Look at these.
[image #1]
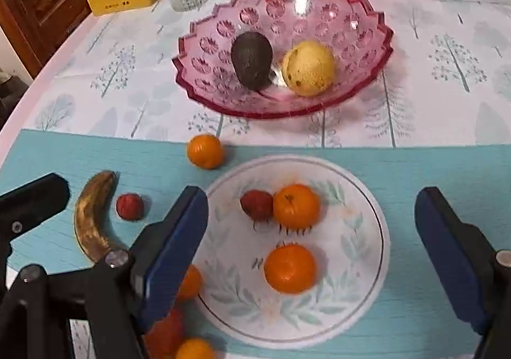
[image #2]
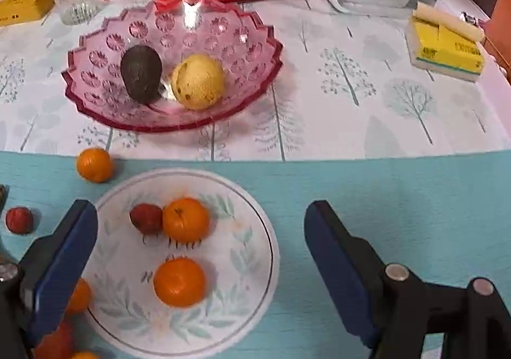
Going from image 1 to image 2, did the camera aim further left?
No.
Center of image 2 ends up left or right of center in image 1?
Right.
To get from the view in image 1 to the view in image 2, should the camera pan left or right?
Right.
